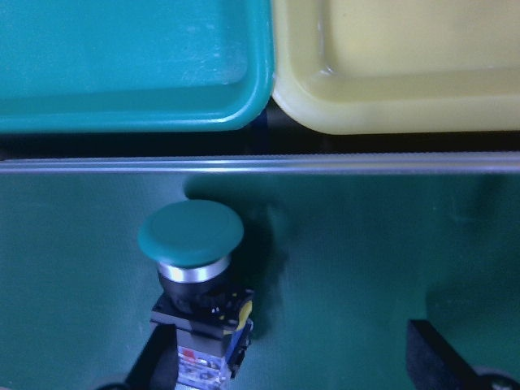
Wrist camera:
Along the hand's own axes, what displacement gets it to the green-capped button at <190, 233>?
left 0.039 metres, up 0.044 metres and back 0.011 metres

